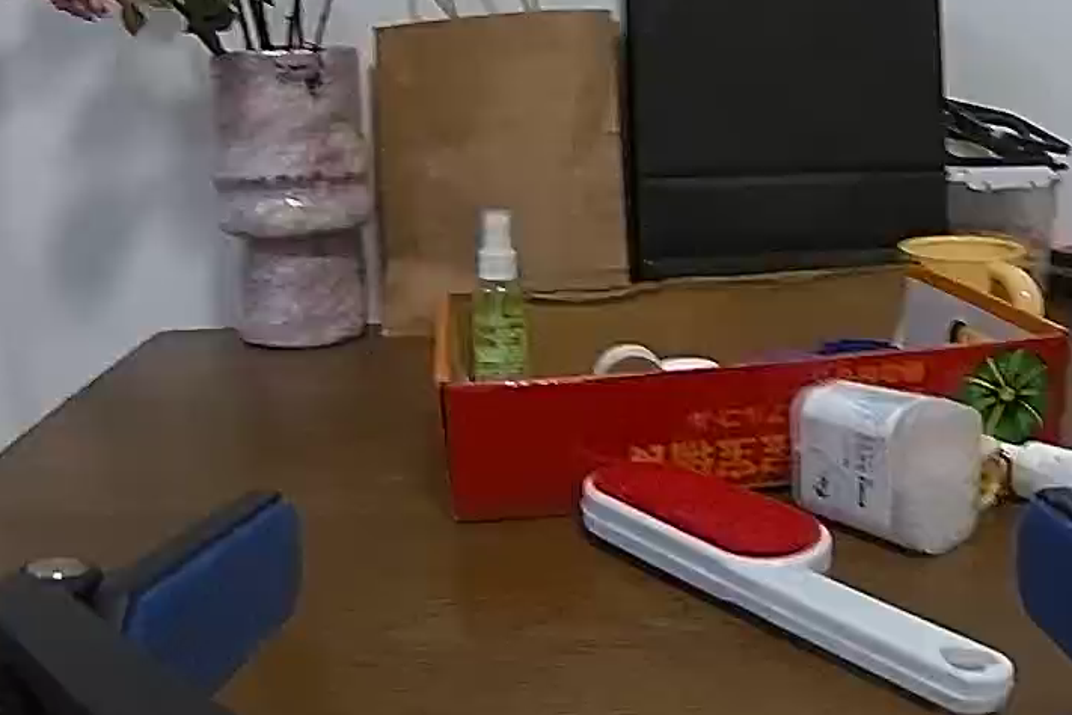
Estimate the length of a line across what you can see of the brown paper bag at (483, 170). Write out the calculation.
Actual size ≈ 20.9 cm
Edges: (377, 175), (621, 164)
Apparent size = √((621 - 377)² + (175 - 164)²) = 244 px
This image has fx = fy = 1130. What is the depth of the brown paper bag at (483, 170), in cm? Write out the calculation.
Distance = focal length × actual size / apparent size = 1130 × 20.9 / 244 = 96.8 cm
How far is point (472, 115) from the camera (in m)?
0.927
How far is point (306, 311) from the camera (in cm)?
88.2
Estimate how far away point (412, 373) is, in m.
0.801
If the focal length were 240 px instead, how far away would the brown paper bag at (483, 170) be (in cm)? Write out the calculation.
Distance = focal length × actual size / apparent size = 240 × 20.9 / 244 = 20.6 cm
